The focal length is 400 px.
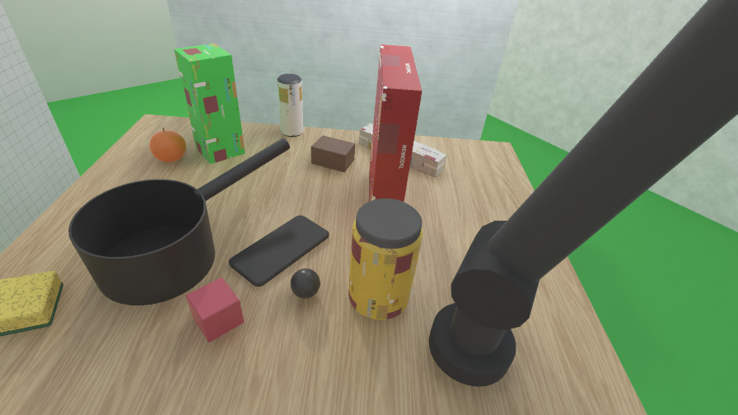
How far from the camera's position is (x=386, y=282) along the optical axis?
0.506 m

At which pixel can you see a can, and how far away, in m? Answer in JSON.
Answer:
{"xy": [291, 104], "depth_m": 0.887}

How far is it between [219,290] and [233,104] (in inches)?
16.50

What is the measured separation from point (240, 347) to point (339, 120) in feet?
2.898

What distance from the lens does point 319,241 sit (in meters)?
0.665

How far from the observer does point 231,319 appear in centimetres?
52.1

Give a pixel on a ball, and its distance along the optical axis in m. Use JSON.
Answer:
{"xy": [305, 283], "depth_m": 0.555}

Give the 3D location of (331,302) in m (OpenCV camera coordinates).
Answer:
(-0.054, 0.138, 0.579)

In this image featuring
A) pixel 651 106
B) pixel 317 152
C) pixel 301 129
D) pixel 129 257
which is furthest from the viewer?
pixel 301 129

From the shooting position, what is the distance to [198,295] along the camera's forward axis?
512 mm

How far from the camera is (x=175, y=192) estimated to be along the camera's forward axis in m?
0.631

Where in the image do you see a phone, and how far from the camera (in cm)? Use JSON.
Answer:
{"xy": [277, 250], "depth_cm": 64.0}

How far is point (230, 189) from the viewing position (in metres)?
0.767

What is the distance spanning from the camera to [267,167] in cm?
83.5

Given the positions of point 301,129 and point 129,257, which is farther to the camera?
point 301,129

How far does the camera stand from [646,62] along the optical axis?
2.292m

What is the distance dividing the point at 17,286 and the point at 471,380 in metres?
0.596

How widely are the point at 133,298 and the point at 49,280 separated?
0.114 m

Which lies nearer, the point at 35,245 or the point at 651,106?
the point at 651,106

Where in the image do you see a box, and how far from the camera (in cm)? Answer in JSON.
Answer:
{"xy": [211, 100], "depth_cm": 75.8}

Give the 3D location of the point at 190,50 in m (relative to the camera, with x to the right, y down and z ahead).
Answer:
(-0.328, -0.289, 0.738)
